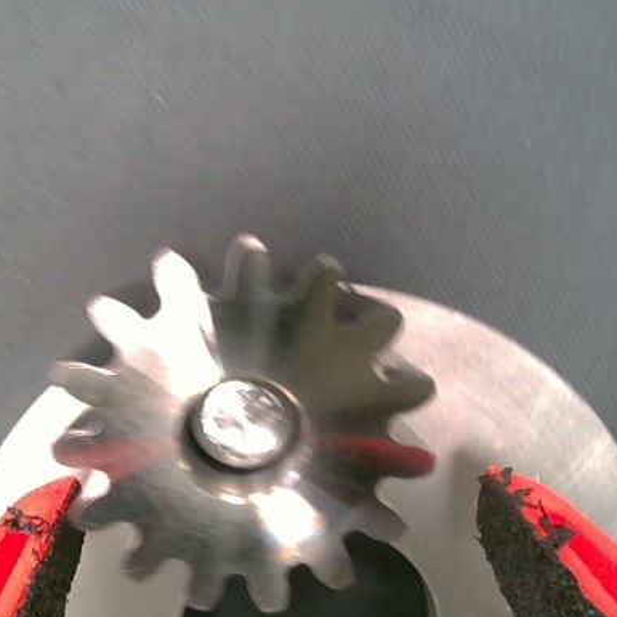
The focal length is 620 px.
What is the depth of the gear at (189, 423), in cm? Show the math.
Real size ≈ 4.2 cm
Edges: (76, 423), (390, 423)
Size in the image = 390 - 76 = 314 px
Distance = focal length * real size / size in the image = 620 * 4.2 / 314 = 8.3 cm
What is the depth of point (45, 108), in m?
0.116
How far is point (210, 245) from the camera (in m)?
0.121
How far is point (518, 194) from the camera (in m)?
0.123
